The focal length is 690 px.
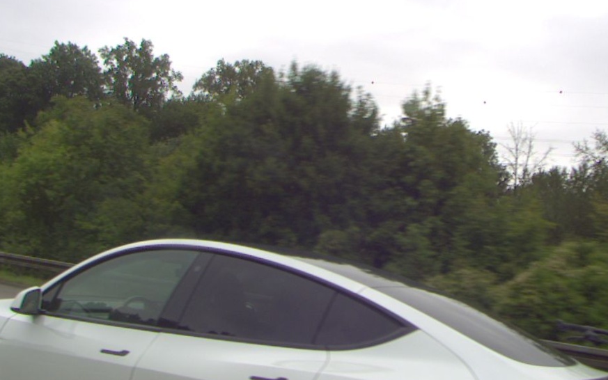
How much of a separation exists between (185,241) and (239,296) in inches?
719

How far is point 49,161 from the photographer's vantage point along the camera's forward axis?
26782 millimetres

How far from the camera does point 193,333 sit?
343cm

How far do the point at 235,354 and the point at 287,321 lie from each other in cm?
30

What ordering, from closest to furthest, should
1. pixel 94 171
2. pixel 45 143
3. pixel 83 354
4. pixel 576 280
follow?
pixel 83 354
pixel 576 280
pixel 94 171
pixel 45 143

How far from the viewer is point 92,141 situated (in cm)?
2753

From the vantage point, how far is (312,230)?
65.0 ft

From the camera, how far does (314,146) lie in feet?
65.6

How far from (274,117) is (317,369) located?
17709 millimetres

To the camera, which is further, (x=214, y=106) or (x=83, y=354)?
(x=214, y=106)

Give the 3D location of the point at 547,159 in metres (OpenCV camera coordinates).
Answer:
(19.99, -2.49, 55.86)

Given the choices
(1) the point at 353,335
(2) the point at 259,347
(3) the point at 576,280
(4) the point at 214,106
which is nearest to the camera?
(1) the point at 353,335

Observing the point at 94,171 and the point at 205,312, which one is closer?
the point at 205,312

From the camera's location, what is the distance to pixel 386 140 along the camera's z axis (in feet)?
74.6

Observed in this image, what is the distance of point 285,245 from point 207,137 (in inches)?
203

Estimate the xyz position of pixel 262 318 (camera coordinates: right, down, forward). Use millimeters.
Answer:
(-196, 580, 3210)

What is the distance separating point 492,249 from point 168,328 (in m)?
16.3

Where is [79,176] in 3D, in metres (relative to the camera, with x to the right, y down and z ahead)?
(-8.27, -0.42, 26.33)

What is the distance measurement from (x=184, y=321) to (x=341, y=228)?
1871 cm

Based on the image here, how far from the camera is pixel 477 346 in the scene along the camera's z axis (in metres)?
2.98

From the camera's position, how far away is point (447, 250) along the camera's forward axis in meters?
19.4

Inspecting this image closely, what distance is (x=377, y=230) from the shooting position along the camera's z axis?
64.6 ft

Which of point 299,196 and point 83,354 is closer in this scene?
point 83,354
